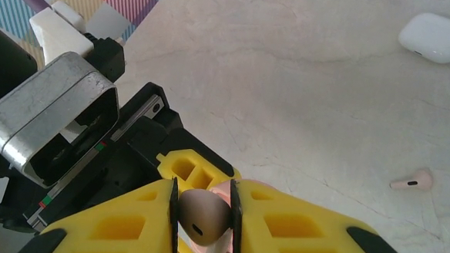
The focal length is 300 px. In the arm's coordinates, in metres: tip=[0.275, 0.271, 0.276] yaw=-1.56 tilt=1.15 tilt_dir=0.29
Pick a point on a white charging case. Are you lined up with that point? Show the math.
White charging case: pixel (424, 35)
Spot straight below the gripper: (204, 196)
Error right in the picture ≈ 0.125 m
Error up in the picture ≈ 0.196 m
Picture right, in the arm's axes = (cos(yaw), sin(yaw)) = (cos(-1.56), sin(-1.56)) = (0.011, -1.000)
Picture up, in the arm's axes = (-sin(yaw), cos(yaw)) = (1.000, 0.011)
Move = error right × picture right + error up × picture up = 0.125 × (0.011, -1.000) + 0.196 × (1.000, 0.011) = (0.197, -0.123) m
New position = tip + move = (0.275, 0.271) + (0.197, -0.123) = (0.472, 0.148) m
Distance to move = √(0.197² + (-0.123)²) = 0.232 m
Lined up (within 0.02 m)? 0.232 ≥ 0.02, so no
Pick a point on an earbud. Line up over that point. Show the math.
Earbud: pixel (204, 214)
Spot straight below the gripper: (204, 196)
Error right in the picture ≈ 0.003 m
Error up in the picture ≈ -0.006 m
Picture right, in the arm's axes = (cos(yaw), sin(yaw)) = (cos(-1.56), sin(-1.56)) = (0.011, -1.000)
Picture up, in the arm's axes = (-sin(yaw), cos(yaw)) = (1.000, 0.011)
Move = error right × picture right + error up × picture up = 0.003 × (0.011, -1.000) + (-0.006) × (1.000, 0.011) = (-0.006, -0.003) m
New position = tip + move = (0.275, 0.271) + (-0.006, -0.003) = (0.269, 0.268) m
Distance to move = √((-0.006)² + (-0.003)²) = 0.007 m
Lined up to begin with (within 0.02 m)? 0.007 < 0.02, so yes
